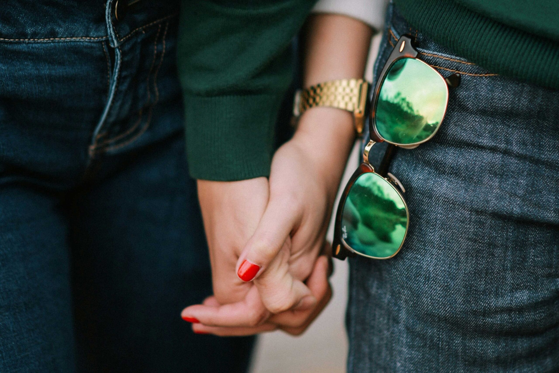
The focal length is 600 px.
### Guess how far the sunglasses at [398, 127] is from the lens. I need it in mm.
It's 375 mm away.

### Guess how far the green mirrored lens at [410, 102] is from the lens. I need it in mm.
It's 366 mm away.

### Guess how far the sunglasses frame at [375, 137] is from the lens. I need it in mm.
It's 391 mm away.

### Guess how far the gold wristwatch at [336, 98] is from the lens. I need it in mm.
It's 437 mm away.

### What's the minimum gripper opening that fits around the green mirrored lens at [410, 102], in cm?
Best guess: 5.2 cm.

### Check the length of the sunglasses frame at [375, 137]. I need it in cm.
Around 14.5 cm long.

